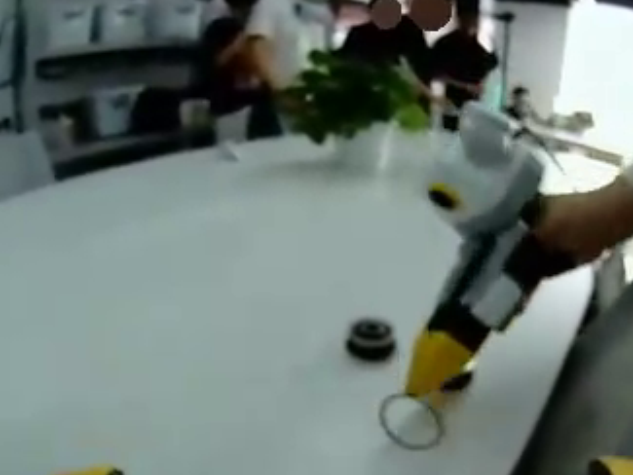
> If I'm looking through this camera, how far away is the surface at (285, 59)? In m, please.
Approximately 1.67 meters.
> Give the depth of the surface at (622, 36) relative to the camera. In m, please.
Somewhere near 3.65 meters.
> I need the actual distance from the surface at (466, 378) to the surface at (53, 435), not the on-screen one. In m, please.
About 0.32 meters apart.
